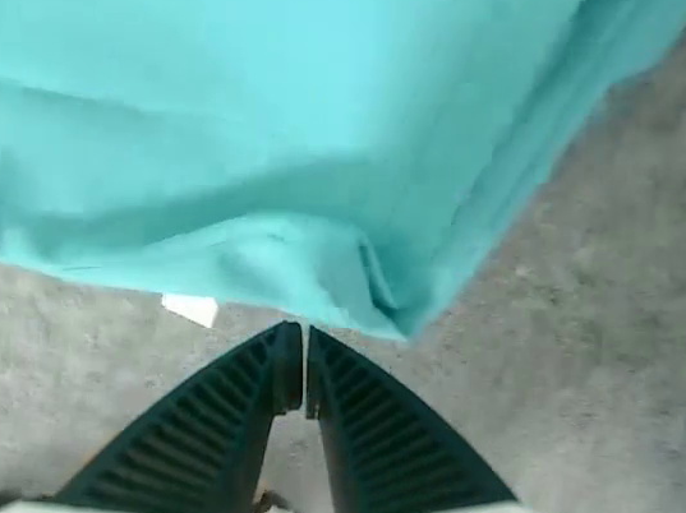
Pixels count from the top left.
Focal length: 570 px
Q1. I want to know how far the surface at <624, 248> is from the camera.
A: 29.1 cm B: 16.5 cm
A1. B

Q2. I want to know how far the surface at <542, 189> is from the camera.
A: 3.5 cm B: 7.4 cm C: 15.5 cm D: 1.7 cm
A2. C

Q3. I want to know how far the surface at <620, 128> is from the camera.
A: 2.4 cm B: 4.4 cm C: 7.9 cm D: 14.3 cm
A3. D

Q4. I want to know how far the surface at <136, 114> is from the camera.
A: 9.2 cm B: 21.9 cm C: 33.8 cm D: 14.2 cm
A4. D

Q5. I want to know how far the surface at <641, 73> is from the camera.
A: 13.4 cm B: 6.2 cm
A5. A

Q6. I want to know how far the surface at <28, 345> is from the camera.
A: 21.5 cm B: 44.0 cm C: 184.2 cm D: 90.0 cm
A6. A

Q7. Give me the depth of the surface at <55, 437>.
A: 24.9 cm B: 11.9 cm
A7. A

Q8. What is the Euclidean distance between the surface at <542, 189> and the surface at <620, 128>?
A: 0.3 cm B: 1.1 cm C: 0.5 cm D: 2.4 cm
A8. D

